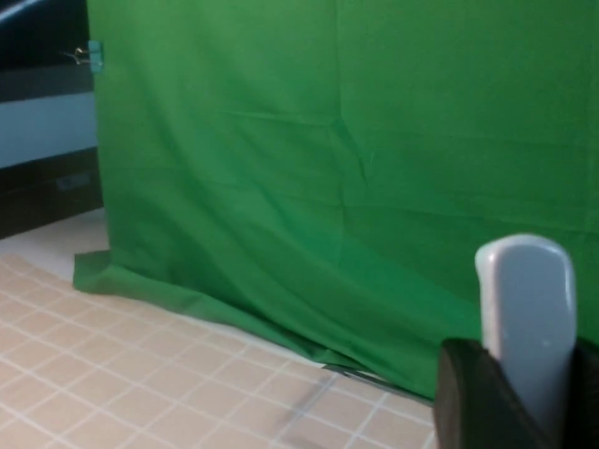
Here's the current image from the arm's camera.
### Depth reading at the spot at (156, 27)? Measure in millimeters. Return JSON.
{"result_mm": 541}

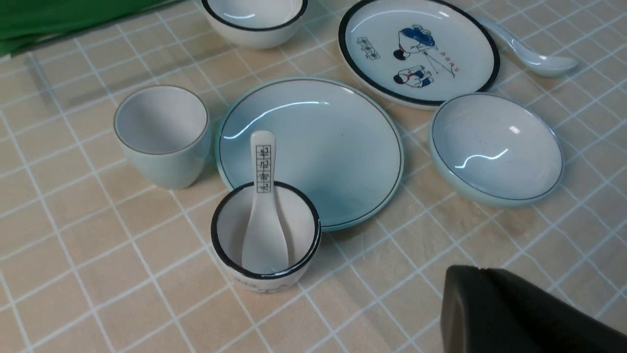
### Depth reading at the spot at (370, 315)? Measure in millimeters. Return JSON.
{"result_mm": 359}

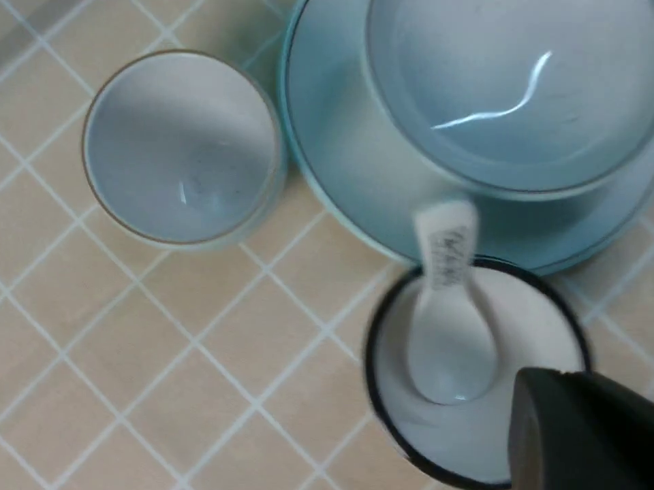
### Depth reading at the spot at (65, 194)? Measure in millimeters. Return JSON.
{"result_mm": 295}

